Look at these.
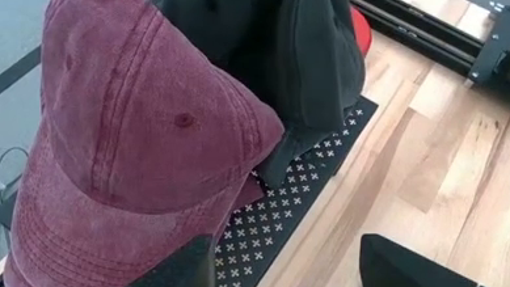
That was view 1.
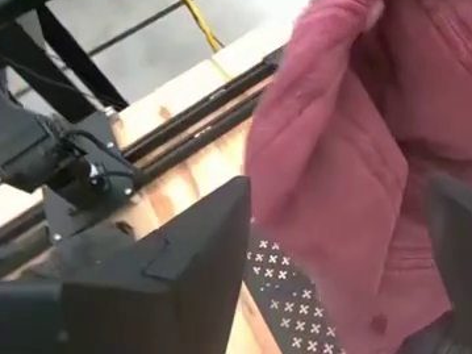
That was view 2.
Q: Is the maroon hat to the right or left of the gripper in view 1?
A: left
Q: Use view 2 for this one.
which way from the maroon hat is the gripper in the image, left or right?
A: left
